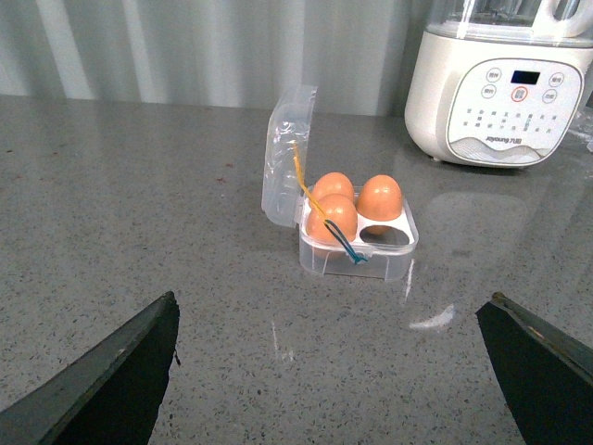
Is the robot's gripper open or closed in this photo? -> Open, with jaws apart
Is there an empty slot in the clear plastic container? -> Yes, one slot at the front of the container is empty.
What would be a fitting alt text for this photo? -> Egg carton on a grey surface between gripper jaws
Can you tell how far the white kitchen appliance at (499, 83) is from the camera? -> 44.3 cm
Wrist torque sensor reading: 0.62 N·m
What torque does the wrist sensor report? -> The wrist sensor reports a torque of 0.62 N·m.
